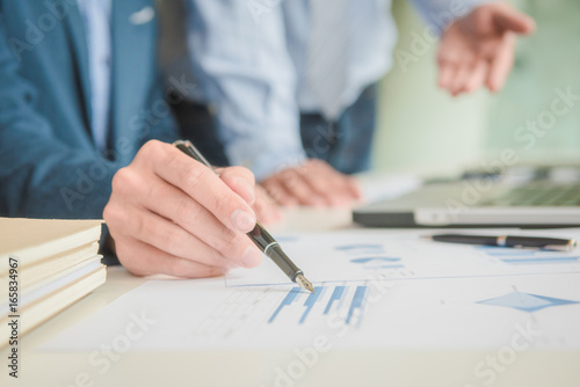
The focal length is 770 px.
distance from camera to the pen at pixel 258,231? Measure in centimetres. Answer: Depth: 46.8 centimeters.
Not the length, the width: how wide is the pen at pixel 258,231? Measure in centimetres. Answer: 1.0 centimeters wide.
